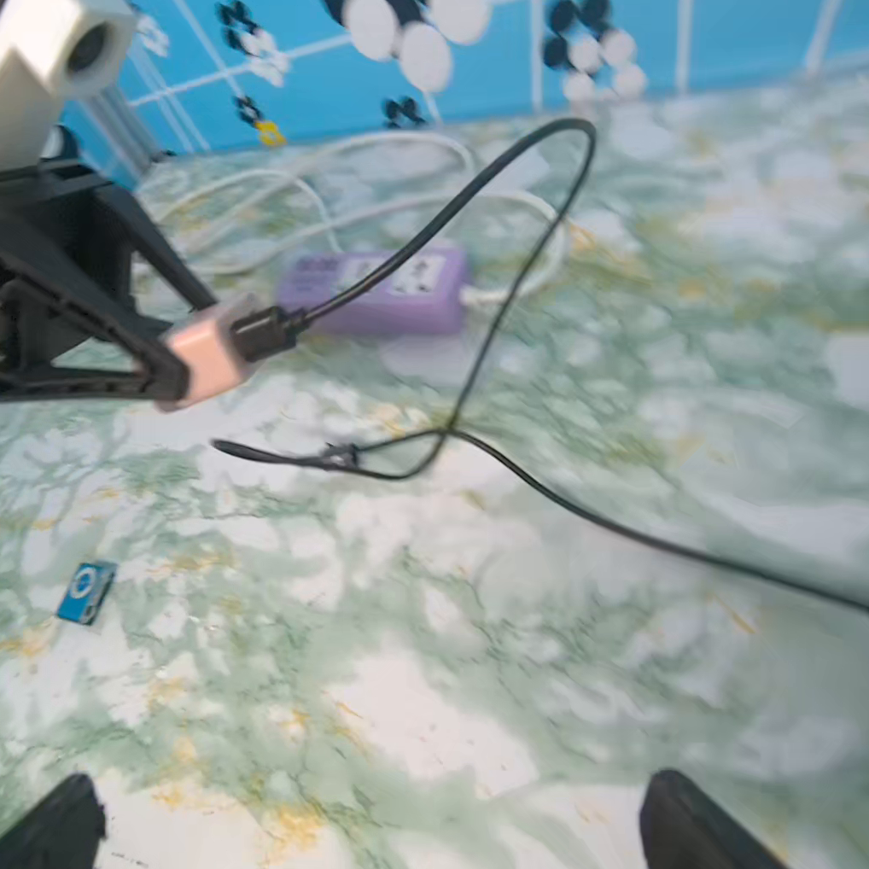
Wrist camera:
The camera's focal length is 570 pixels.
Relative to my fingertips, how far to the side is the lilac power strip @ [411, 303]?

Right by 0.036 meters

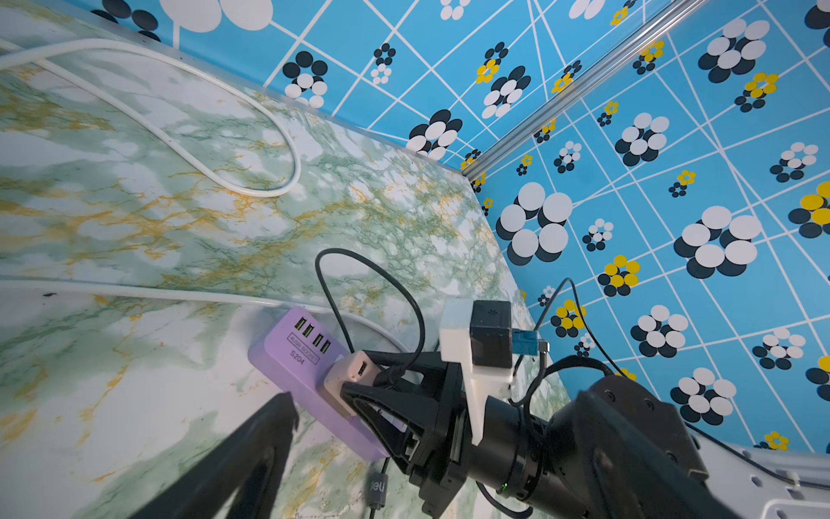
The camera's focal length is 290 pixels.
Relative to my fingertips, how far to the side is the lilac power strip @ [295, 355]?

Left by 0.118 meters

